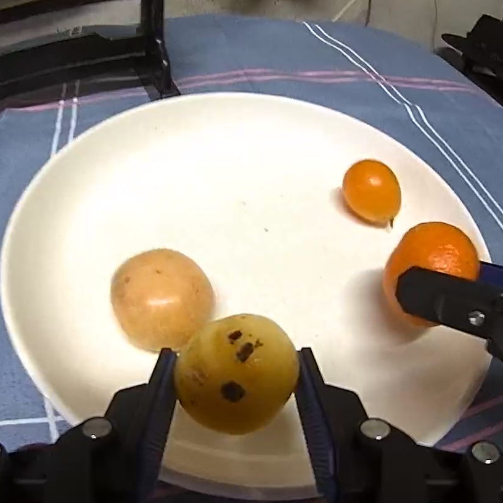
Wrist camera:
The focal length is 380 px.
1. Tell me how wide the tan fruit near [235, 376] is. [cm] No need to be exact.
Around 3 centimeters, I'd say.
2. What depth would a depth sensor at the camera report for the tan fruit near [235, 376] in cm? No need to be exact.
Roughly 10 centimeters.
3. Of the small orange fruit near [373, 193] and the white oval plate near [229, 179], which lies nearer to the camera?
The small orange fruit is in front.
